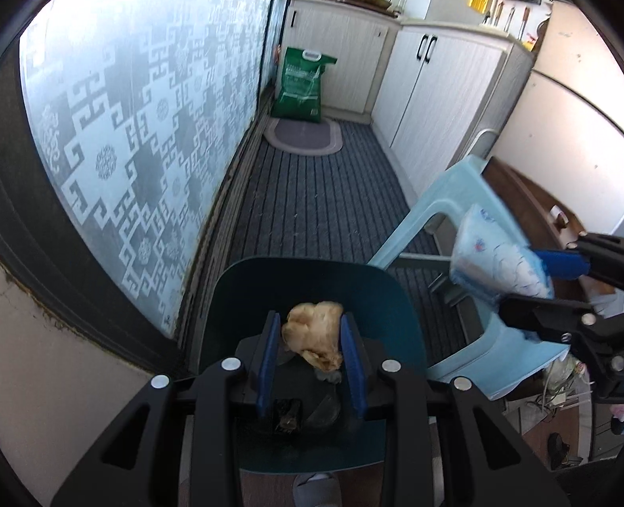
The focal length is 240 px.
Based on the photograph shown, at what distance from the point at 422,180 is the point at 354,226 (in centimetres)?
30.1

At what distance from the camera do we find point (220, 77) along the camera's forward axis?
0.350 meters

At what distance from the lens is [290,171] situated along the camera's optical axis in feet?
2.822

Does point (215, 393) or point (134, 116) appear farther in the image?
point (134, 116)

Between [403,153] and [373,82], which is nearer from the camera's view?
[403,153]

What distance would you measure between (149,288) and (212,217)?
27.6 centimetres

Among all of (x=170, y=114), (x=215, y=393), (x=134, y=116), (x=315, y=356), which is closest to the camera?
(x=215, y=393)

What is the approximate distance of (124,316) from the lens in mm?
168

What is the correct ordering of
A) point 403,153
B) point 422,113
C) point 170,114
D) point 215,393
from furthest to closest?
point 403,153
point 422,113
point 170,114
point 215,393

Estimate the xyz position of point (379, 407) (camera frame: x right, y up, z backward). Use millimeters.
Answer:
(21, -48, -63)

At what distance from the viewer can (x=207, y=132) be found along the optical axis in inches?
14.24

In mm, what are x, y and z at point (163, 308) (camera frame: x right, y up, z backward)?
(-202, -75, -281)

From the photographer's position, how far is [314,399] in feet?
1.363

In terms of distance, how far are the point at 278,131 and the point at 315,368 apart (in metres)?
1.021

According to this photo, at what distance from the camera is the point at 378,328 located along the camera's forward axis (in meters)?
0.324

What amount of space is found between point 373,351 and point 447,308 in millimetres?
651

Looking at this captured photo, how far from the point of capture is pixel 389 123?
102.9cm

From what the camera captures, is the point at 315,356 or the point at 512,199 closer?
the point at 315,356

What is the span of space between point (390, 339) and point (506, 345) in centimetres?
16.0

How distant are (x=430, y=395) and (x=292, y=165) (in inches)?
35.91

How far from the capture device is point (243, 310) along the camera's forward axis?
307mm

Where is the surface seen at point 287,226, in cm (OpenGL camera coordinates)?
(-6.8, 7.5, -68.6)

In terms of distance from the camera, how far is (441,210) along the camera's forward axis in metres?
0.266
